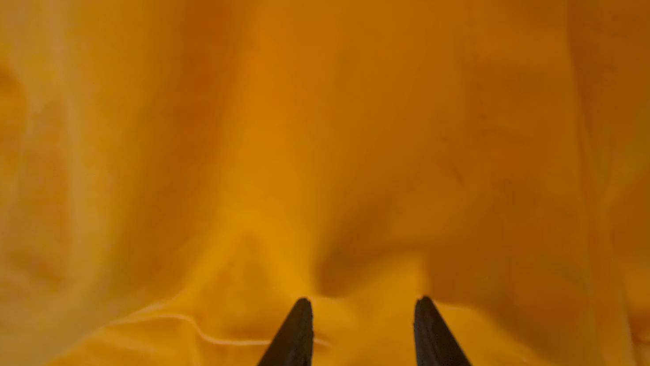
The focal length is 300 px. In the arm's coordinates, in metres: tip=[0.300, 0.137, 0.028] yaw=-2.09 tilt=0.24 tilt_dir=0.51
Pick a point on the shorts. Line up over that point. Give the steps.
Shorts: pixel (353, 63)
Going straight down, the gripper lands at: (358, 311)
Gap right in the picture ≈ -0.003 m
Gap up in the picture ≈ 0.072 m
Picture right, in the arm's axes = (cos(yaw), sin(yaw)) = (cos(-2.09), sin(-2.09)) = (-0.496, -0.868)
Picture up, in the arm's axes = (-sin(yaw), cos(yaw)) = (0.868, -0.496)
Move = gap right * picture right + gap up * picture up = -0.003 * (-0.496, -0.868) + 0.072 * (0.868, -0.496) = (0.064, -0.033) m
Target = tip + move = (0.300, 0.137) + (0.064, -0.033) = (0.364, 0.104) m
Length of the move = sqrt(0.064^2 + (-0.033)^2) = 0.072 m
Lined up before moving (within 0.02 m)? 0.072 >= 0.02, so no
